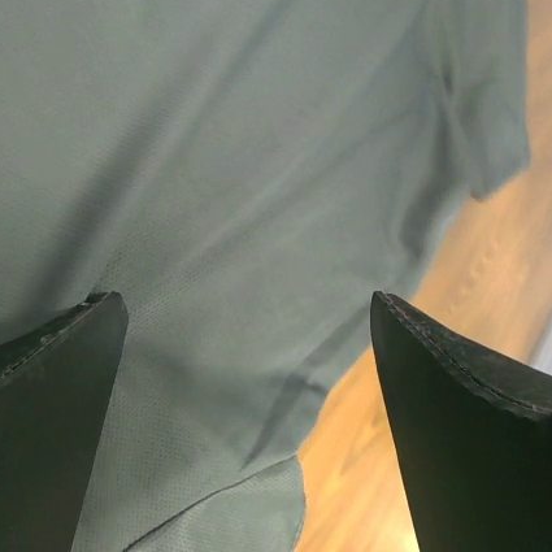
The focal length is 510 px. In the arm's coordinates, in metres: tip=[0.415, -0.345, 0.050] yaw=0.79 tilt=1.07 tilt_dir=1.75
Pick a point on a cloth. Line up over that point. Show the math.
Cloth: pixel (234, 129)
Where the gripper would land: (177, 289)
Gap right in the image ≈ 0.024 m
Gap up in the image ≈ 0.056 m
Image right, in the arm's axes = (cos(yaw), sin(yaw)) = (cos(0.79), sin(0.79)) = (0.704, 0.710)
Image up, in the arm's axes = (-sin(yaw), cos(yaw)) = (-0.710, 0.704)
Move = gap right × image right + gap up × image up = 0.024 × (0.704, 0.710) + 0.056 × (-0.710, 0.704) = (-0.023, 0.056) m
New position = tip + move = (0.415, -0.345) + (-0.023, 0.056) = (0.392, -0.289) m
Length of the move = √((-0.023)² + 0.056²) = 0.061 m
Already lined up (within 0.02 m)? 0.061 ≥ 0.02, so no
